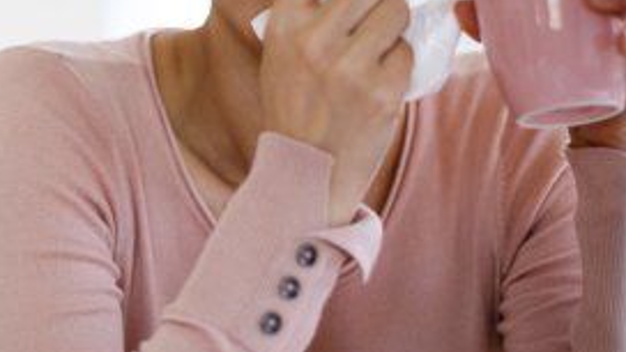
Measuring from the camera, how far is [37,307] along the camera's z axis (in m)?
0.78

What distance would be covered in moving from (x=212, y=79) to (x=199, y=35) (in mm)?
49

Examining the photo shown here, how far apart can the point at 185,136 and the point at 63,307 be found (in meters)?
0.27

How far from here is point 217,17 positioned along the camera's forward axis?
1021mm

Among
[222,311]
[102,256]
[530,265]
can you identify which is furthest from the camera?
[530,265]

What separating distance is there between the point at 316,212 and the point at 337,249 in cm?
3

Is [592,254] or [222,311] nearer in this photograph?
[222,311]

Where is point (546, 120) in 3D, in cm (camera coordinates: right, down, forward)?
(16, -4, 80)

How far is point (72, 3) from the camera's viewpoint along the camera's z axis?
151 inches

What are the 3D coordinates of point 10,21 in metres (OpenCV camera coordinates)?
(-0.98, -0.50, 3.67)

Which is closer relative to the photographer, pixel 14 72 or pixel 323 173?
pixel 323 173

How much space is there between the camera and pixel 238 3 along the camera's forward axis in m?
0.96

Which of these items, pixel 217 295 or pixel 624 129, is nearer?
pixel 217 295

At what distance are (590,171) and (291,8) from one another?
267 millimetres

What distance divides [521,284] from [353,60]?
0.35 m

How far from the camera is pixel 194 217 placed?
38.1 inches

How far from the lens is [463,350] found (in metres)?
1.04

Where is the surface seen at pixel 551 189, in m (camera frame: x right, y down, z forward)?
(0.21, 0.01, 1.05)

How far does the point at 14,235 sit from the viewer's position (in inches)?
32.3

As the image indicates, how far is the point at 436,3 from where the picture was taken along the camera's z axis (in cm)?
81

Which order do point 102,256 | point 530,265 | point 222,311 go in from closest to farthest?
1. point 222,311
2. point 102,256
3. point 530,265

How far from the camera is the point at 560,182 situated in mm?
1058

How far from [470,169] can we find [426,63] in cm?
27
